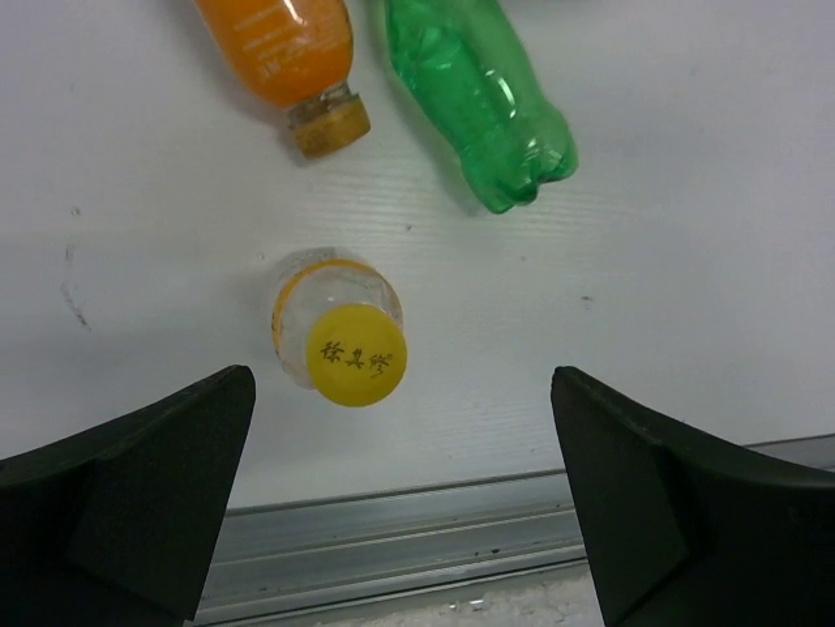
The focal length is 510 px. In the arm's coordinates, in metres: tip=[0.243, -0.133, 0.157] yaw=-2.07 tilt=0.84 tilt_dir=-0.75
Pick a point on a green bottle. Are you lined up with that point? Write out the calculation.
Green bottle: at (480, 99)
Where the gripper would land if it went straight down: (393, 370)
Gap right in the image ~ 0.069 m
Gap up in the image ~ 0.122 m
Image right, in the arm's axes = (cos(yaw), sin(yaw)) = (cos(-2.07), sin(-2.07)) = (-0.479, -0.878)
Image up, in the arm's axes = (-sin(yaw), cos(yaw)) = (0.878, -0.479)
Move = gap right * image right + gap up * image up = 0.069 * (-0.479, -0.878) + 0.122 * (0.878, -0.479) = (0.074, -0.119) m
New position = tip + move = (0.243, -0.133) + (0.074, -0.119) = (0.317, -0.252) m
Distance to move = sqrt(0.074**2 + (-0.119)**2) = 0.140 m
Lined up (within 0.02 m)? 0.140 >= 0.02, so no
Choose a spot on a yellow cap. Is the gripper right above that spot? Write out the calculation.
Yellow cap: at (342, 342)
Where the gripper would land if it went straight down: (393, 370)
Gap right in the image ~ -0.016 m
Gap up in the image ~ 0.010 m
Image right, in the arm's axes = (cos(yaw), sin(yaw)) = (cos(-2.07), sin(-2.07)) = (-0.479, -0.878)
Image up, in the arm's axes = (-sin(yaw), cos(yaw)) = (0.878, -0.479)
Move = gap right * image right + gap up * image up = -0.016 * (-0.479, -0.878) + 0.010 * (0.878, -0.479) = (0.016, 0.009) m
New position = tip + move = (0.243, -0.133) + (0.016, 0.009) = (0.259, -0.124) m
Distance to move = sqrt(0.016**2 + 0.009**2) = 0.018 m
Lined up (within 0.02 m)? 0.018 < 0.02, so yes
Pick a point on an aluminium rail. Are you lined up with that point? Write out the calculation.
Aluminium rail: at (392, 537)
Where the gripper would land if it went straight down: (393, 370)
Gap right in the image ~ 0.031 m
Gap up in the image ~ -0.134 m
Image right, in the arm's axes = (cos(yaw), sin(yaw)) = (cos(-2.07), sin(-2.07)) = (-0.479, -0.878)
Image up, in the arm's axes = (-sin(yaw), cos(yaw)) = (0.878, -0.479)
Move = gap right * image right + gap up * image up = 0.031 * (-0.479, -0.878) + (-0.134) * (0.878, -0.479) = (-0.133, 0.037) m
New position = tip + move = (0.243, -0.133) + (-0.133, 0.037) = (0.110, -0.096) m
Distance to move = sqrt((-0.133)**2 + 0.037**2) = 0.138 m
Lined up (within 0.02 m)? 0.138 >= 0.02, so no
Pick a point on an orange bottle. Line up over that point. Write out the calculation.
Orange bottle: at (282, 45)
Where the gripper would land if it went straight down: (393, 370)
Gap right in the image ~ -0.030 m
Gap up in the image ~ 0.132 m
Image right, in the arm's axes = (cos(yaw), sin(yaw)) = (cos(-2.07), sin(-2.07)) = (-0.479, -0.878)
Image up, in the arm's axes = (-sin(yaw), cos(yaw)) = (0.878, -0.479)
Move = gap right * image right + gap up * image up = -0.030 * (-0.479, -0.878) + 0.132 * (0.878, -0.479) = (0.130, -0.037) m
New position = tip + move = (0.243, -0.133) + (0.130, -0.037) = (0.373, -0.170) m
Distance to move = sqrt(0.130**2 + (-0.037)**2) = 0.135 m
Lined up already (within 0.02 m)? 0.135 >= 0.02, so no
